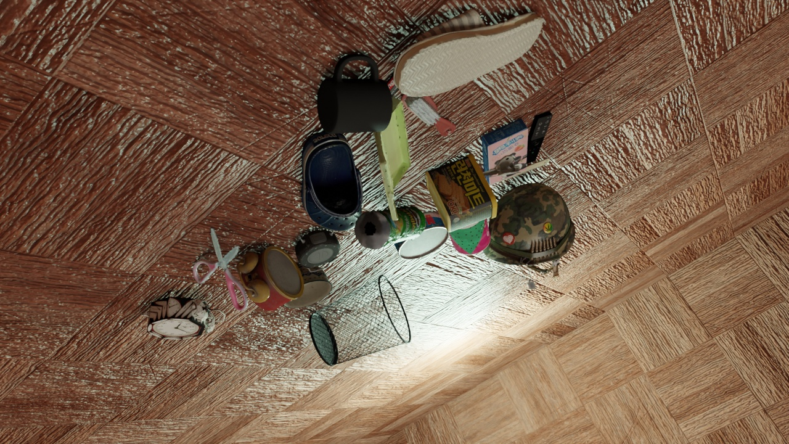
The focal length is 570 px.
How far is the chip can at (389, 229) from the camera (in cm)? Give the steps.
Edges: (354, 232), (426, 221)
True size across the view ≈ 14.3 cm
Size in the image = √((426 - 354)² + (232 - 221)²) = 73 px
Distance = focal length · true size / size in the image = 570 · 14.3 / 73 = 111.7 cm
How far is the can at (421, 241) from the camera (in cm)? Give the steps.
Edges: (440, 216), (402, 257)
True size across the view ≈ 13.0 cm
Size in the image = √((440 - 402)² + (257 - 216)²) = 56 px
Distance = focal length · true size / size in the image = 570 · 13.0 / 56 = 132.3 cm
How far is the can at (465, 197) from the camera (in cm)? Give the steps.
Edges: (448, 162), (475, 224)
True size across the view ≈ 13.5 cm
Size in the image = √((475 - 448)² + (224 - 162)²) = 68 px
Distance = focal length · true size / size in the image = 570 · 13.5 / 68 = 113.2 cm
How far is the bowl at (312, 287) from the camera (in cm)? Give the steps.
Edges: (285, 305), (323, 270)
True size across the view ≈ 11.5 cm
Size in the image = √((323 - 285)² + (305 - 270)²) = 52 px
Distance = focal length · true size / size in the image = 570 · 11.5 / 52 = 126.1 cm
